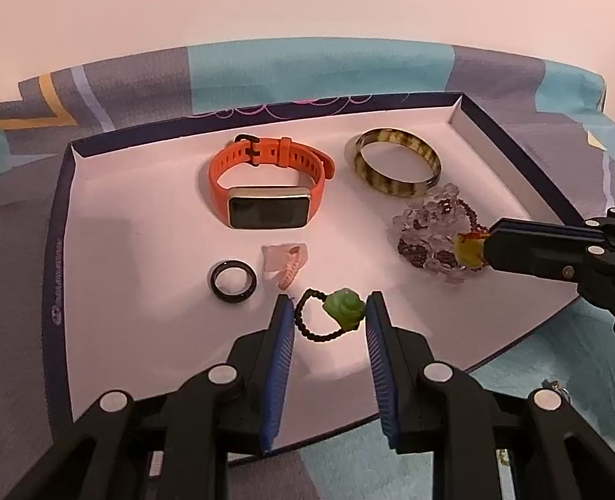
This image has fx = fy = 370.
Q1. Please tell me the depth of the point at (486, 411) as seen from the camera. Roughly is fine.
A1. Around 65mm.

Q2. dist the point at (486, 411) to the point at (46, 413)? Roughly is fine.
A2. Around 169mm.

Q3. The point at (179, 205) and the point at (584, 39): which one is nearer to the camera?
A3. The point at (179, 205).

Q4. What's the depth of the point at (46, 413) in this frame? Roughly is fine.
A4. Around 121mm.

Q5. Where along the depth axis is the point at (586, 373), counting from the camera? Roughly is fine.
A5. Around 157mm.

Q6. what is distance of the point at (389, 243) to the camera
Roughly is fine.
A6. Around 199mm.

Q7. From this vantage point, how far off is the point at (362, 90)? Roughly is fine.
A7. Around 302mm.

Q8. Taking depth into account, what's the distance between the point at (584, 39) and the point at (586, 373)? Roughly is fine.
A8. Around 486mm.

